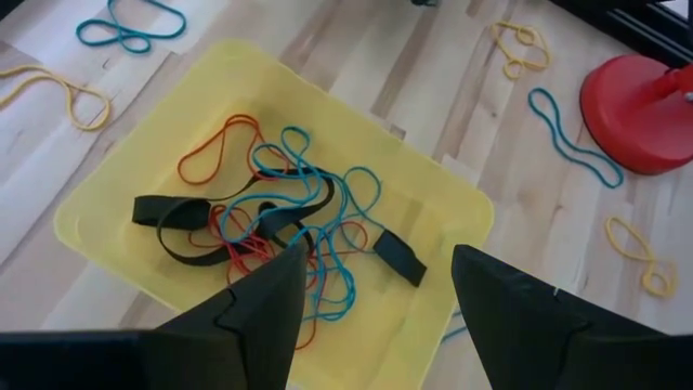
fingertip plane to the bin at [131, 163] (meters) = 0.164
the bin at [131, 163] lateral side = left
